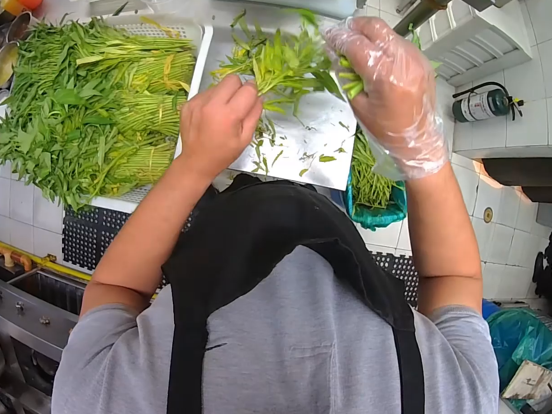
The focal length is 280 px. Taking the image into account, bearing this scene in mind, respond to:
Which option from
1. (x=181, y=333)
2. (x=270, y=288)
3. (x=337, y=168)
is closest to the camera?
(x=181, y=333)

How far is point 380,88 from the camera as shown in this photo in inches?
8.17

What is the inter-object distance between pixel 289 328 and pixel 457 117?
173.8 cm

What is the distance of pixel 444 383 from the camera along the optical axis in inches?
7.02

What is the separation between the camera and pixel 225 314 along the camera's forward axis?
228mm

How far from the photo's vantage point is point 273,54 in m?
0.358

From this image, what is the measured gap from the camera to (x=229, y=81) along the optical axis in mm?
310

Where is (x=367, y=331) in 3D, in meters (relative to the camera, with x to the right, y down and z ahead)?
(0.085, 0.112, 0.227)

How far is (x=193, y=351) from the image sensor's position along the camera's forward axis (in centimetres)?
19.1

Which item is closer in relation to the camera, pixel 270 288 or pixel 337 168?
pixel 270 288

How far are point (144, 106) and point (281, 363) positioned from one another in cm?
54.3

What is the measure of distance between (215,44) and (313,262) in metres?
0.588

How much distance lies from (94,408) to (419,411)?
259 millimetres

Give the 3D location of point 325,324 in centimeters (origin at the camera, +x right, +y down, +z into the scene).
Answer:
(4.4, 10.1, 22.5)

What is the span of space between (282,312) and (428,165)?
20.6 cm

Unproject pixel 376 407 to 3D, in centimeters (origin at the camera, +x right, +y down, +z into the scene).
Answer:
(8.3, 15.4, 16.5)

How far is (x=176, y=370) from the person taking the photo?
0.176 meters

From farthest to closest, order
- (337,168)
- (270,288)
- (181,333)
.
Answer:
(337,168)
(270,288)
(181,333)

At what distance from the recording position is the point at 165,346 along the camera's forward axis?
19.7cm

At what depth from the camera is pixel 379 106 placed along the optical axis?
225 millimetres

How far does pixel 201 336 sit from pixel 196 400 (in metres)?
0.056
